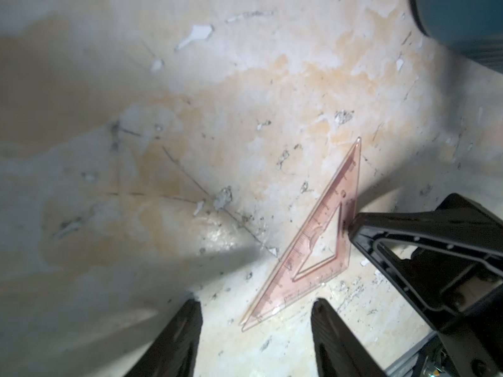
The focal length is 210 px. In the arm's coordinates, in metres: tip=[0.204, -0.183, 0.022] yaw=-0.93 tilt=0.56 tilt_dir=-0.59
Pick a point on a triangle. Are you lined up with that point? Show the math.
Triangle: pixel (297, 276)
Where the gripper would land: (245, 287)
Offset right in the image ≈ 0.034 m
Offset up in the image ≈ -0.007 m (as if seen from straight overhead; perspective puts the point's pixel above the landing spot)
Image right, in the arm's axes = (cos(yaw), sin(yaw)) = (cos(-0.93), sin(-0.93)) = (0.598, -0.802)
Image up, in the arm's axes = (-sin(yaw), cos(yaw)) = (0.802, 0.598)
Move = offset right × image right + offset up × image up = 0.034 × (0.598, -0.802) + (-0.007) × (0.802, 0.598) = (0.015, -0.031) m
New position = tip + move = (0.204, -0.183) + (0.015, -0.031) = (0.219, -0.214) m
Length of the move = √(0.015² + (-0.031)²) = 0.034 m
Lined up (within 0.02 m)? 0.034 ≥ 0.02, so no
